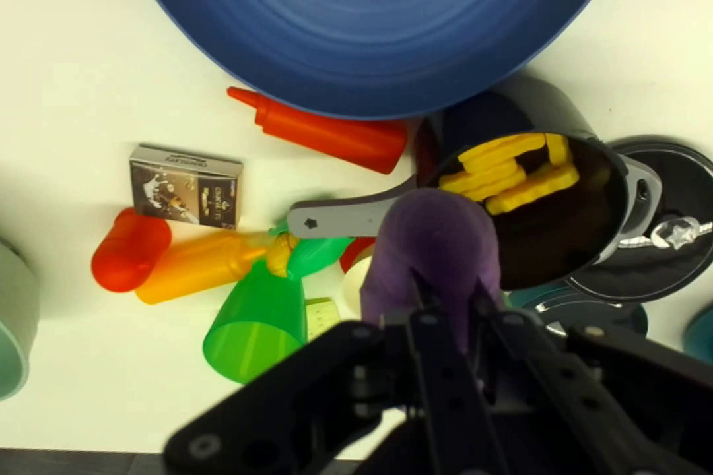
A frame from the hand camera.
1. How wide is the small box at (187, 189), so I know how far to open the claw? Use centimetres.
5.2 cm
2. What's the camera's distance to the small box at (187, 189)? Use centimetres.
33.9 cm
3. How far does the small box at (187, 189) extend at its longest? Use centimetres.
7.5 cm
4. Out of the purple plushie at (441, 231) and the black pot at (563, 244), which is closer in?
the purple plushie
